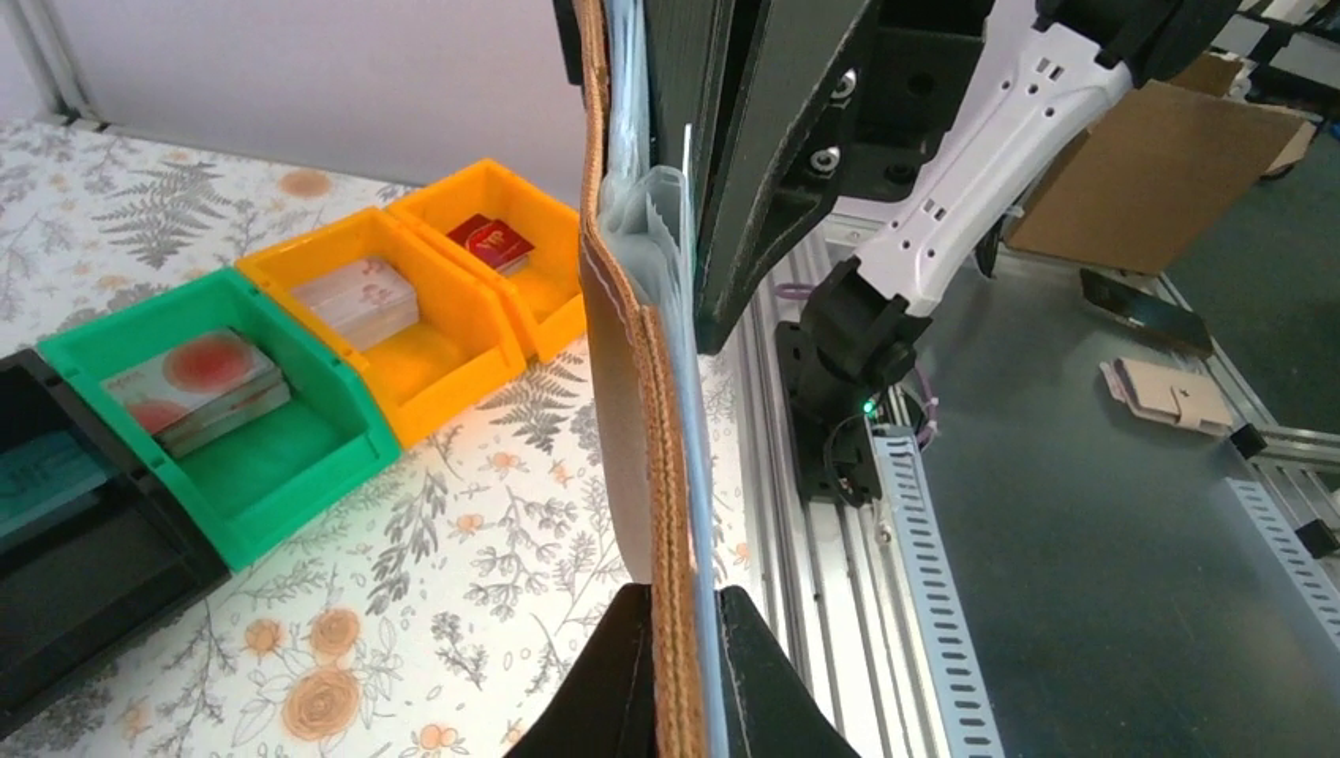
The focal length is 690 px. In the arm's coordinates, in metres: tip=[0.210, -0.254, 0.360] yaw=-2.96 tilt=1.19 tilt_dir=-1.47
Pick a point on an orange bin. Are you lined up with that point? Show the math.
Orange bin: pixel (462, 370)
Spot straight below the gripper: below the picture
Error right in the picture: about -0.106 m
Error up in the picture: about 0.306 m
Picture right, in the arm's axes = (cos(yaw), sin(yaw)) = (cos(-2.96), sin(-2.96)) = (-0.984, -0.181)
Picture up, in the arm's axes = (-sin(yaw), cos(yaw)) = (0.181, -0.984)
Move = error right * picture right + error up * picture up = -0.106 * (-0.984, -0.181) + 0.306 * (0.181, -0.984) = (0.160, -0.282) m
New position = tip + move = (0.210, -0.254) + (0.160, -0.282) = (0.370, -0.536) m
Distance to move = sqrt(0.160^2 + (-0.282)^2) = 0.324 m
Lined up (within 0.02 m)? 0.324 >= 0.02, so no
